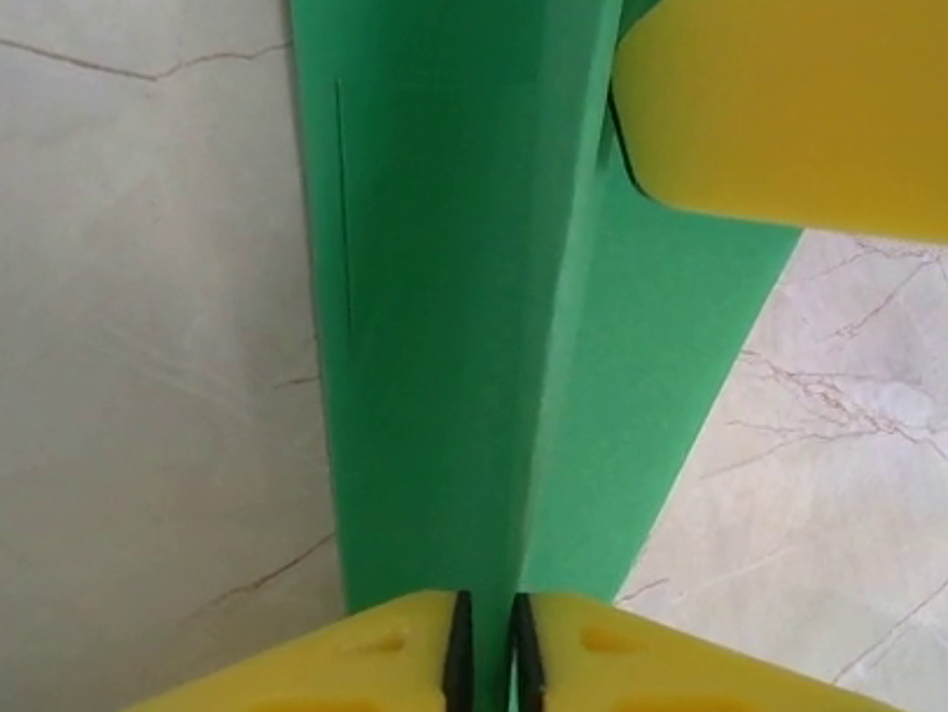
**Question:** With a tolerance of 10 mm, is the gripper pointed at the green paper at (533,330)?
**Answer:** No.

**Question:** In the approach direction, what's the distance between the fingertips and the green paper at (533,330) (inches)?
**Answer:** About 1 in.

